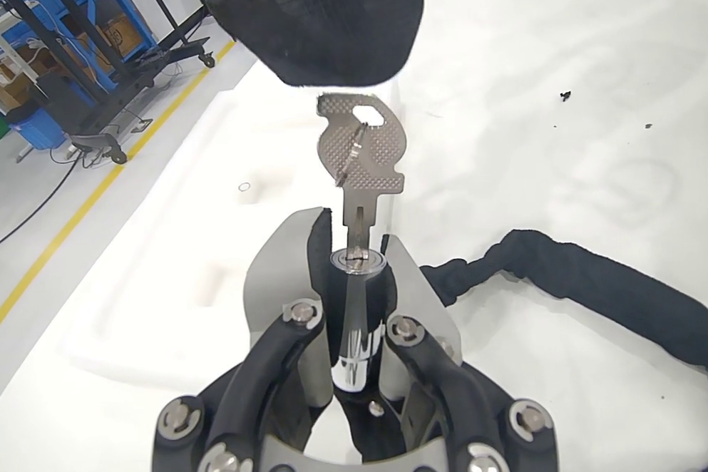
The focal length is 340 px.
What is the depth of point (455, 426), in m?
0.066
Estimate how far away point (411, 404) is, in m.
0.080
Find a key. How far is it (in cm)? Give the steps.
Pixel: (358, 156)
Opposite edges: (332, 176), (403, 176)
Size in the image = 403 - 332 = 71 px
Actual size ~ 2.2 cm
Distance = focal length * actual size / size in the image = 340 * 2.2 / 71 = 10.5 cm
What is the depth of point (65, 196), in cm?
178.6
